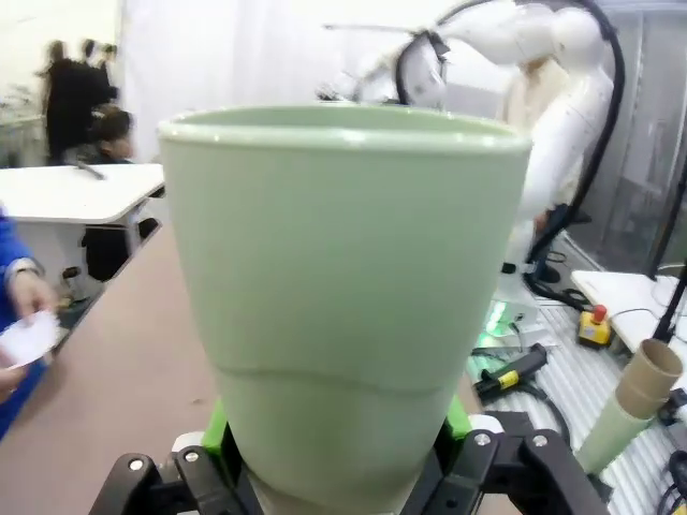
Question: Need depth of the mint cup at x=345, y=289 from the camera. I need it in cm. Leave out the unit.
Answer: 6

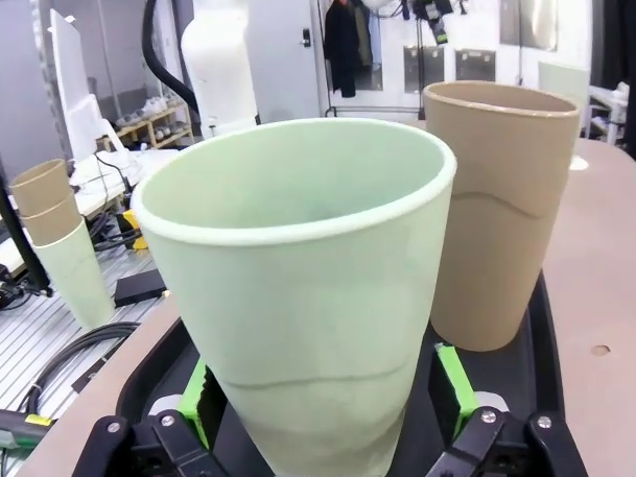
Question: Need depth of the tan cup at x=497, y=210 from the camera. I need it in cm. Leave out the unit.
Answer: 17

